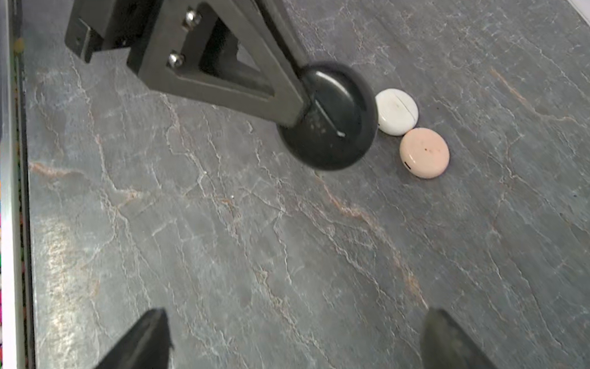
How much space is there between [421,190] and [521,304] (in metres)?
0.122

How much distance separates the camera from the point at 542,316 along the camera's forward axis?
36.6 centimetres

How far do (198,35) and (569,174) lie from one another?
0.432 metres

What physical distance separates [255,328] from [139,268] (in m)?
0.105

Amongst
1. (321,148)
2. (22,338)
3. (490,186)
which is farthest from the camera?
(490,186)

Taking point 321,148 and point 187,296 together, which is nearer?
point 321,148

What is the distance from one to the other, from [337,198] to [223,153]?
0.118 metres

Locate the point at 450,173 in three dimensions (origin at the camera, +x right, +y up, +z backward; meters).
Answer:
(0.161, 0.013, -0.402)

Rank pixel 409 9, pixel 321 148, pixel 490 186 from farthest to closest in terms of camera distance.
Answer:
pixel 409 9
pixel 490 186
pixel 321 148

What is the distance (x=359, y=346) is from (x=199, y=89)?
251 mm

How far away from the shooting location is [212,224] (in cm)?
35.1

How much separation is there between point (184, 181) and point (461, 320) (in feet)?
0.883

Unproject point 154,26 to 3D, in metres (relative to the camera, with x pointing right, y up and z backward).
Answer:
(-0.061, 0.064, -0.157)

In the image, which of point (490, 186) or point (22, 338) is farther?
point (490, 186)

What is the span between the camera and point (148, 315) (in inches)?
3.79

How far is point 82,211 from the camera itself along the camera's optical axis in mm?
339

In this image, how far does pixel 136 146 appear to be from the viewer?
1.196ft

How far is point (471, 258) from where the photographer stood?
0.375m

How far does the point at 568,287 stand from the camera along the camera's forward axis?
14.90 inches

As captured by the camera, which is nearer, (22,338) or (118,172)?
(22,338)

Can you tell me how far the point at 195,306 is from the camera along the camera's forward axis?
0.328 m

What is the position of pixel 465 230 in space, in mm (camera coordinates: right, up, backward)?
(164, -38, -384)

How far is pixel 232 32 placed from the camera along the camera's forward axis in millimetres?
168
